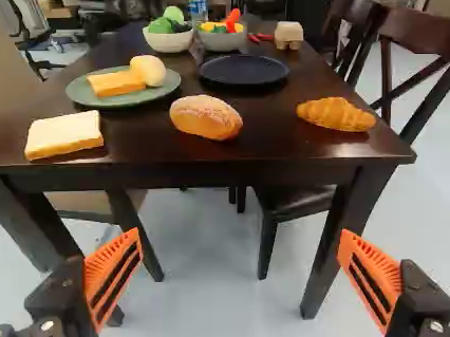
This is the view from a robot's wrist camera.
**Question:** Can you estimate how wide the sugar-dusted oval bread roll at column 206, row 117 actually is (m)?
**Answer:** 0.069 metres

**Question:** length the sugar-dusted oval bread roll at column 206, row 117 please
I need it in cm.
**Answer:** 12.7 centimetres

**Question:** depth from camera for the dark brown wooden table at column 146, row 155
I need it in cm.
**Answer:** 40.2 centimetres

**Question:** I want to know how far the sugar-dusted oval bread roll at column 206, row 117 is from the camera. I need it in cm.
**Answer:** 41.0 centimetres

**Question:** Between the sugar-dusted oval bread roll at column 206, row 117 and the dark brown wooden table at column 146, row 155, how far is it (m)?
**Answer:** 0.114 metres

